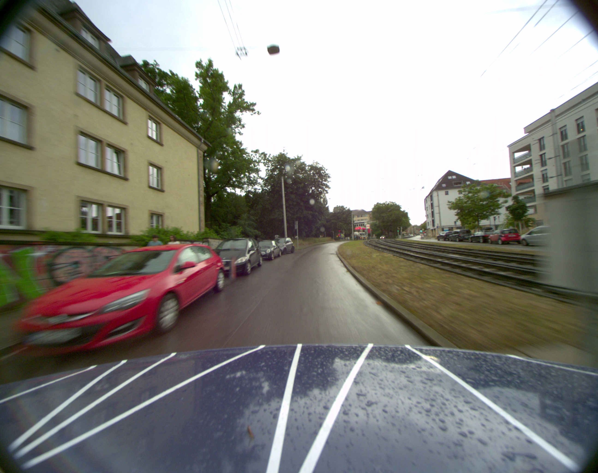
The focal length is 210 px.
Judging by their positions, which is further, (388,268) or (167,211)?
(167,211)

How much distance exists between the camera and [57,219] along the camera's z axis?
1038 centimetres

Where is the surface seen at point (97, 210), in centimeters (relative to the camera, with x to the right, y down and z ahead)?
(-1458, -202, 1513)

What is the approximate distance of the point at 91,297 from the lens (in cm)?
312

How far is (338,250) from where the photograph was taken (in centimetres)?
2143

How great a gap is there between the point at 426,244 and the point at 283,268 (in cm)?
2118

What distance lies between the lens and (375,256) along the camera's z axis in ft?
42.1

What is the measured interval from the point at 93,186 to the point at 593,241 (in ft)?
58.6

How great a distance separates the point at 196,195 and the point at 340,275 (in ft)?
60.6

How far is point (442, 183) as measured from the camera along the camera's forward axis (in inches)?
2873

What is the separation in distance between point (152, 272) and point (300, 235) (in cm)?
4672

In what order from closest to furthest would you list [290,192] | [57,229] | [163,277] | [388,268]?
[163,277] < [388,268] < [57,229] < [290,192]

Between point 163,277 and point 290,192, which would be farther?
point 290,192

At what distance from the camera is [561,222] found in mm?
1986

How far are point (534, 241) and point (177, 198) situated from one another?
21.5 m

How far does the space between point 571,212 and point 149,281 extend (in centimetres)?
544

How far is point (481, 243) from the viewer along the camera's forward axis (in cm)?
2690

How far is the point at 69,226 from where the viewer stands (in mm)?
10842

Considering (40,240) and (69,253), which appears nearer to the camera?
(69,253)

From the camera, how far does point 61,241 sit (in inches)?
350

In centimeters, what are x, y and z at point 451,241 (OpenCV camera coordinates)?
(2361, 43, 3277)

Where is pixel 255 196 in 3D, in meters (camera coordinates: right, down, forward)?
(-8.32, -7.84, 38.88)

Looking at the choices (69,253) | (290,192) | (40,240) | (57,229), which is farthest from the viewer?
(290,192)
